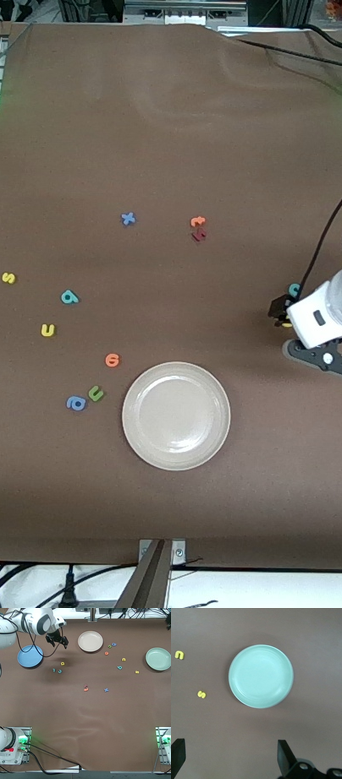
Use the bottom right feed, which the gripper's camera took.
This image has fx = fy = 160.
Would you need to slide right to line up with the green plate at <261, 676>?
Yes.
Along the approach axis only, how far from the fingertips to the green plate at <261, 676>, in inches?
13.9
